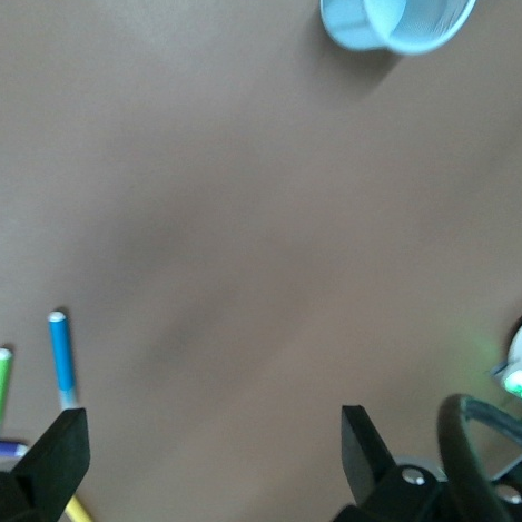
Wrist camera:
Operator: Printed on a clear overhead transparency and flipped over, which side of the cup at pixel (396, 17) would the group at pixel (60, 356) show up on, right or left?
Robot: right
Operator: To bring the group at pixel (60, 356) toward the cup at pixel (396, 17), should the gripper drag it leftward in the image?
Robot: no
